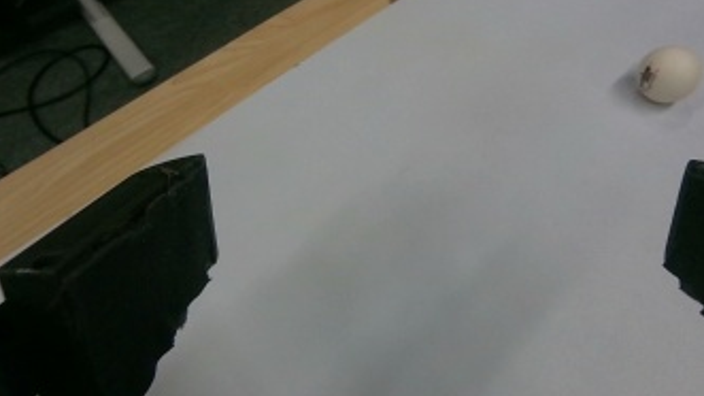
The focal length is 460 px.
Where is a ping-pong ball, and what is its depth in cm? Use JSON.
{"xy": [671, 64], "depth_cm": 31.2}
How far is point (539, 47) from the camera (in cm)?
38.1
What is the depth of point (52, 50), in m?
1.45
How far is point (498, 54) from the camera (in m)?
0.38
